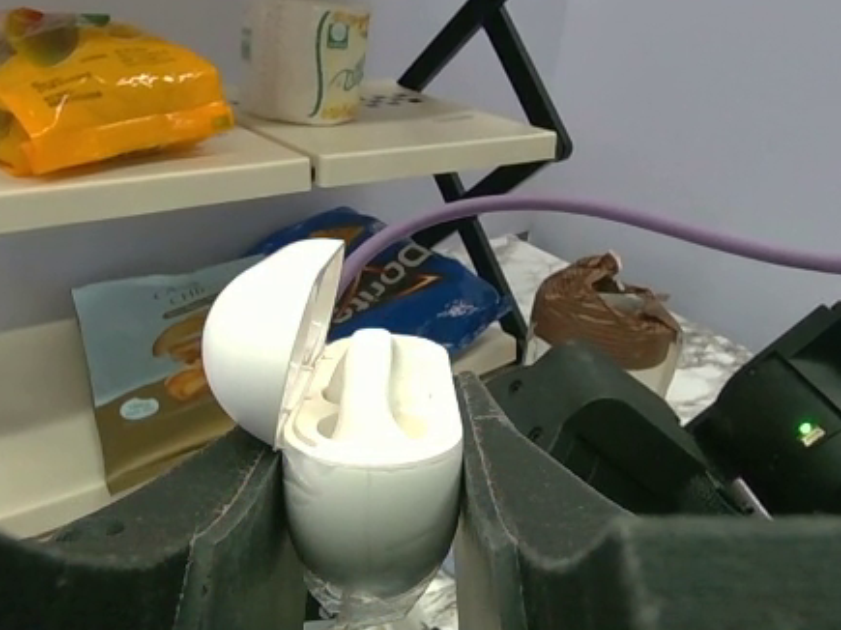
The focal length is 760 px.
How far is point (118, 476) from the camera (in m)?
0.494
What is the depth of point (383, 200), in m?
0.909
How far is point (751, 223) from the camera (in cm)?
84.4
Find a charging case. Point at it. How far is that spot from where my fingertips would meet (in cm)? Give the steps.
Where the fingertips would meet: at (384, 389), depth ≈ 14.9 cm
Charging case: at (358, 410), depth ≈ 9.8 cm
Ahead = object depth - fingertip depth = 9.8 - 14.9 = -5.1 cm
Right of the fingertips ≈ -0.1 cm
Down from the fingertips ≈ -0.4 cm
Straight-line distance = √(ahead² + right² + down²) = √((-5.1)² + (-0.1)² + (-0.4)²) = 5.1 cm
